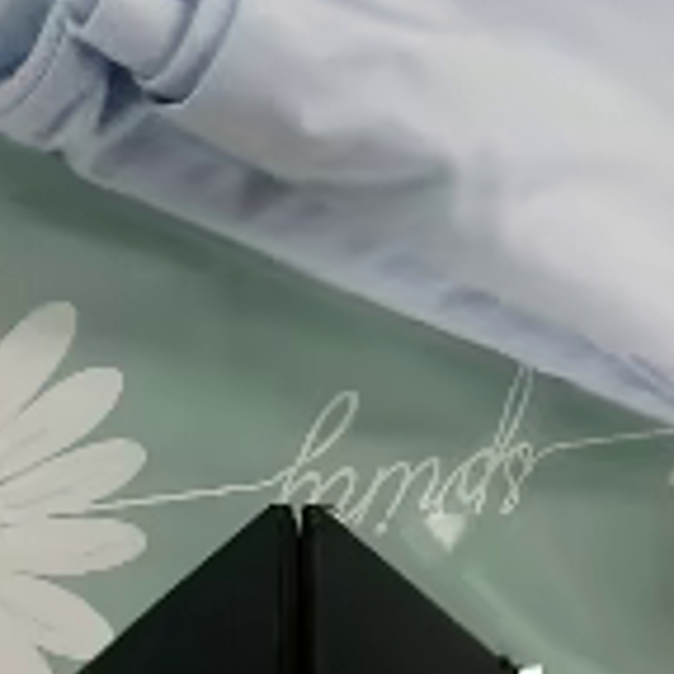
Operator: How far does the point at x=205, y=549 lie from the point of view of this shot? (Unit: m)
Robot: 0.281 metres
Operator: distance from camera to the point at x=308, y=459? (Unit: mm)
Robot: 296 millimetres
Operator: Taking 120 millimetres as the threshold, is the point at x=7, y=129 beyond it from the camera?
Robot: yes
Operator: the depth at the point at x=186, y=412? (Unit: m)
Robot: 0.274 metres
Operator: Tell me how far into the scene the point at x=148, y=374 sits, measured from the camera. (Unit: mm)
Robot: 268 millimetres
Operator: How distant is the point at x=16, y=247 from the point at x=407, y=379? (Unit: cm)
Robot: 11.5 centimetres
